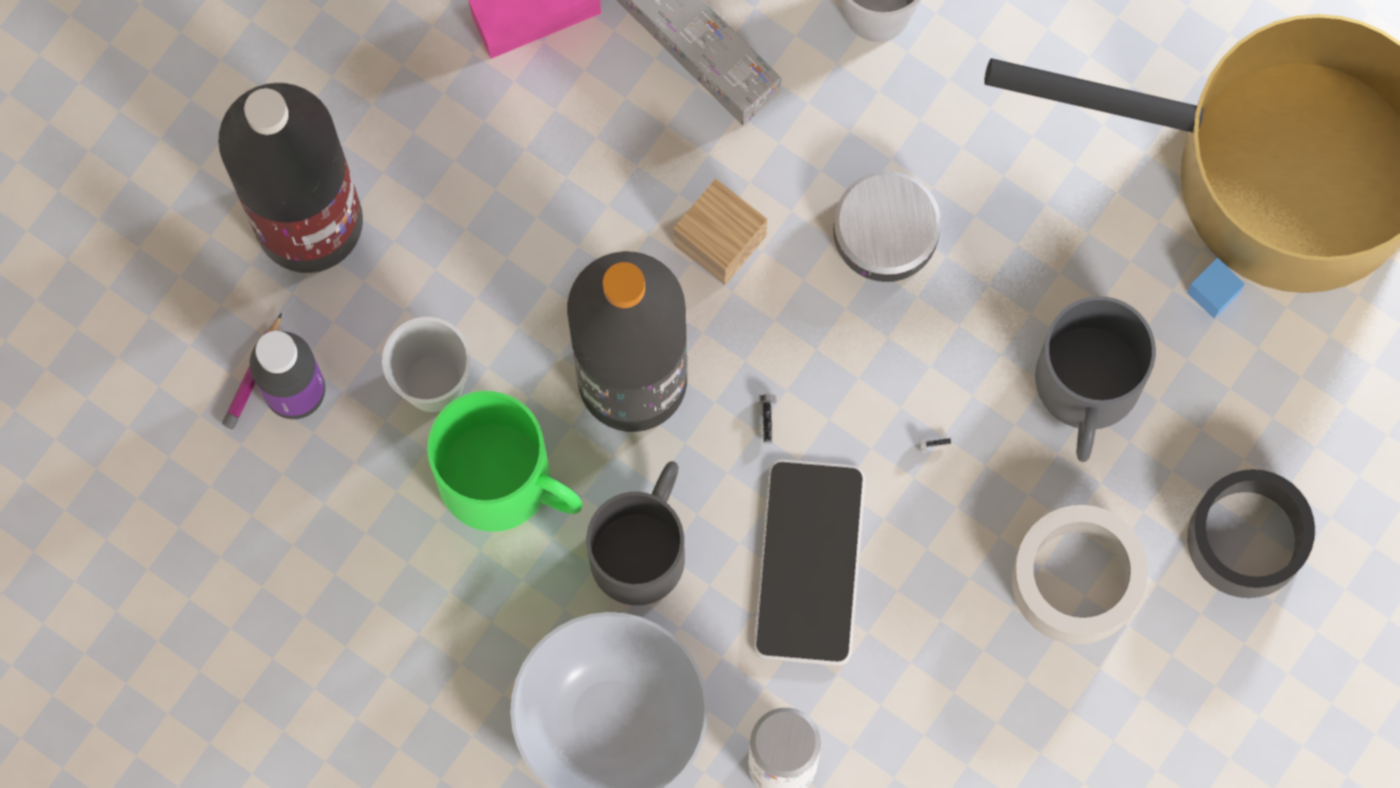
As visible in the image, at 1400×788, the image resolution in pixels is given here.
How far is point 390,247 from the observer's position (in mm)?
3125

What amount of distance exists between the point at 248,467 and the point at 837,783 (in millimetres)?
529

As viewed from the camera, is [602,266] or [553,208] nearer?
[602,266]

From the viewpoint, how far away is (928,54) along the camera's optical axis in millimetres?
3159

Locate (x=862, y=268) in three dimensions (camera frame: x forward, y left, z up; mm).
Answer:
(3091, -129, 100)

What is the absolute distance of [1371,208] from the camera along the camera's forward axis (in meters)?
3.125

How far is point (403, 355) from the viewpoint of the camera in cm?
306.8

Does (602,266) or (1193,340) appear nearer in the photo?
(602,266)

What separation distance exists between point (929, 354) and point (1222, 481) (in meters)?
0.256

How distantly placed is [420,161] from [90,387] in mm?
321

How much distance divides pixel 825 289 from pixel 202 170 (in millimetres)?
512

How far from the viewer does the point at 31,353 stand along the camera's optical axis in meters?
3.107

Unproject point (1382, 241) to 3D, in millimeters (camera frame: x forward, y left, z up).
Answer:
(3119, -548, 122)

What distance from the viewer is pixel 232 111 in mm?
2893

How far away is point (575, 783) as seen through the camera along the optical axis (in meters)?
3.007

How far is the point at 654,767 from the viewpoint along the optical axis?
301.8 cm
